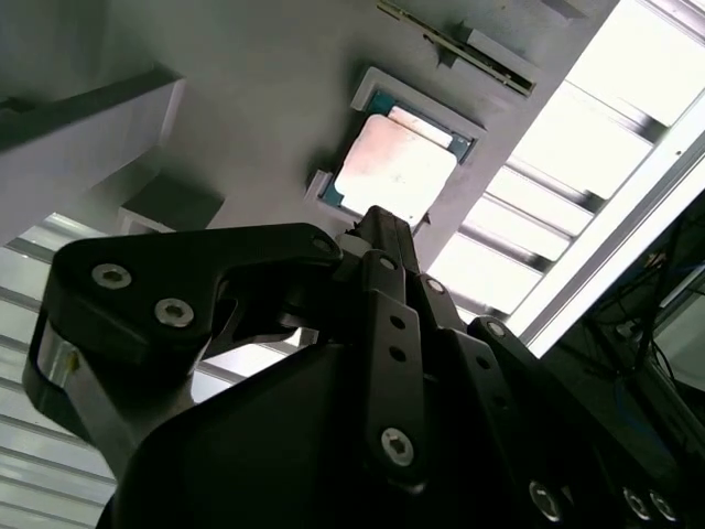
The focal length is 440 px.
What's the range from the camera to the cpu @ (393, 170) in centimetres? Return JSON. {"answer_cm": 18.7}
Give the depth of the spot at (198, 347) relative to the camera. Measure in centimetres. Return JSON. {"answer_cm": 7.4}
In this picture, how far from the camera is the spot at (465, 259) in centimetres? Return JSON. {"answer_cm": 23.4}
